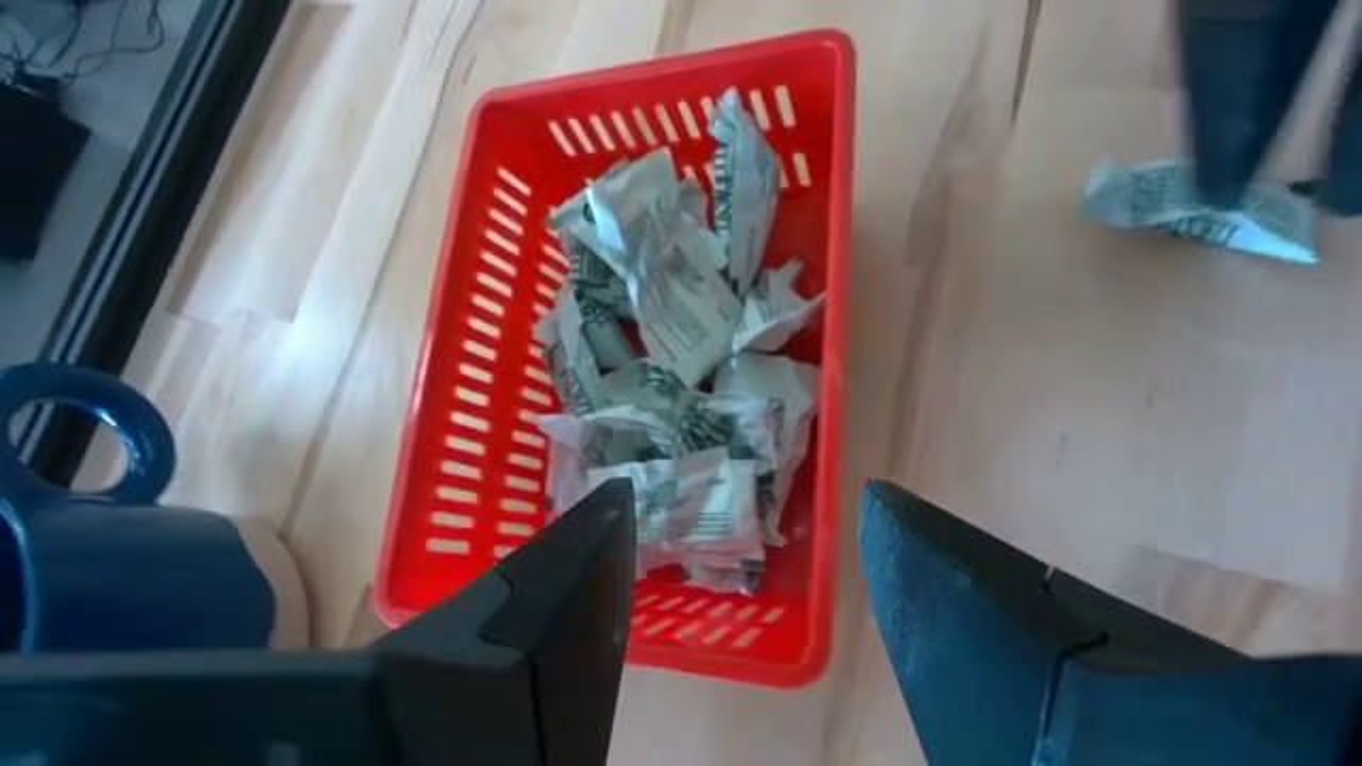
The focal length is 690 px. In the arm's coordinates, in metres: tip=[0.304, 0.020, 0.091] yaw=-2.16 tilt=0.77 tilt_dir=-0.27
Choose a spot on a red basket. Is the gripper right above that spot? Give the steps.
Red basket: at (556, 128)
Going straight down, the gripper lands at: (820, 571)
Offset right in the image ≈ -0.064 m
Offset up in the image ≈ 0.128 m
Image right, in the arm's axes = (cos(yaw), sin(yaw)) = (cos(-2.16), sin(-2.16)) = (-0.556, -0.831)
Image up, in the arm's axes = (-sin(yaw), cos(yaw)) = (0.831, -0.556)
Move = offset right * image right + offset up * image up = -0.064 * (-0.556, -0.831) + 0.128 * (0.831, -0.556) = (0.142, -0.018) m
Target = tip + move = (0.304, 0.020) + (0.142, -0.018) = (0.446, 0.002) m
Length of the move = sqrt(0.142^2 + (-0.018)^2) = 0.143 m
Lined up (within 0.02 m)? 0.143 >= 0.02, so no
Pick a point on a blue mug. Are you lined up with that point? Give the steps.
Blue mug: at (130, 573)
Going straight down, the gripper lands at: (820, 571)
Offset right in the image ≈ -0.188 m
Offset up in the image ≈ 0.001 m
Image right, in the arm's axes = (cos(yaw), sin(yaw)) = (cos(-2.16), sin(-2.16)) = (-0.556, -0.831)
Image up, in the arm's axes = (-sin(yaw), cos(yaw)) = (0.831, -0.556)
Move = offset right * image right + offset up * image up = -0.188 * (-0.556, -0.831) + 0.001 * (0.831, -0.556) = (0.105, 0.156) m
Target = tip + move = (0.304, 0.020) + (0.105, 0.156) = (0.409, 0.176) m
Length of the move = sqrt(0.105^2 + 0.156^2) = 0.188 m
Lined up (within 0.02 m)? 0.188 >= 0.02, so no
